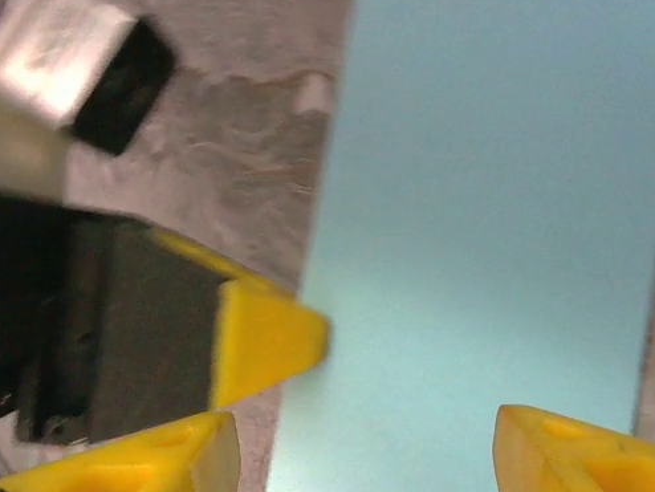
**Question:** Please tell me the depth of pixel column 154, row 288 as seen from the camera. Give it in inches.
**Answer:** 5.6 inches

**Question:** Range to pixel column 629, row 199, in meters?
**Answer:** 0.129 meters

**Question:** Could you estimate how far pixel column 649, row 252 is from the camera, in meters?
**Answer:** 0.125 meters

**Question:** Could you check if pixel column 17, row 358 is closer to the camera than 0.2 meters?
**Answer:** yes

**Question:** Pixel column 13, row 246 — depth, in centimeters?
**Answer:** 13.0 centimeters

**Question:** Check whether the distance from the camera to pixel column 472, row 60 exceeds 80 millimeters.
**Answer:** yes

